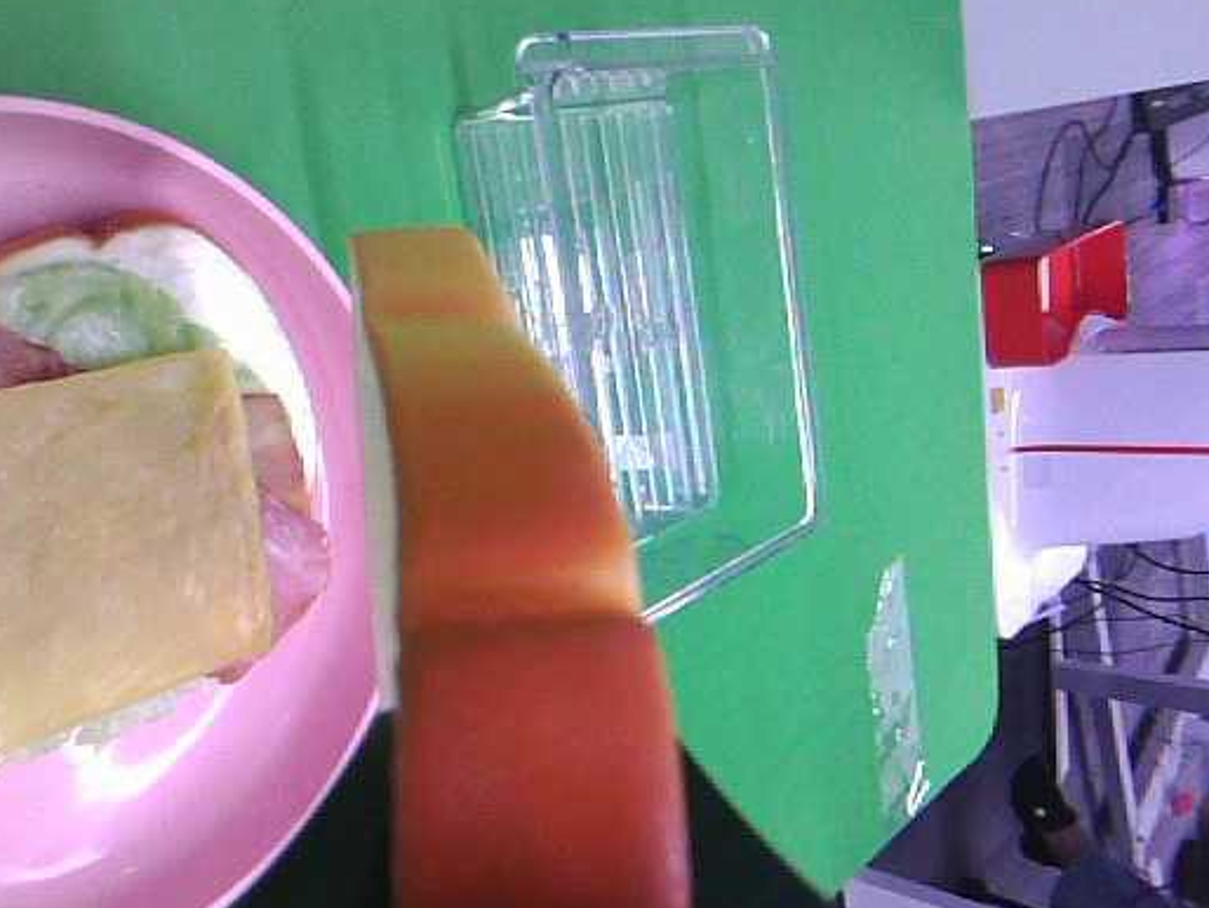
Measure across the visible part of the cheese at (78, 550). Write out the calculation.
Real span: about 7.8 cm
Endpoints: (44, 385), (111, 710)
Span in the image = sqrt((111 - 44)^2 + (710 - 385)^2) = 332 px
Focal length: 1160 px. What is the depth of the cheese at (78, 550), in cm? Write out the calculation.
Depth = focal length * real span / span in the image = 1160 * 7.8 / 332 = 27.3 cm
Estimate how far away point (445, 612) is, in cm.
8.4
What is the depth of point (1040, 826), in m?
2.42
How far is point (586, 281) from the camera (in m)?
0.44
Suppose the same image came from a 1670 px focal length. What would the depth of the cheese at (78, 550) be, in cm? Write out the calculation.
Depth = focal length * real span / span in the image = 1670 * 7.8 / 332 = 39.2 cm
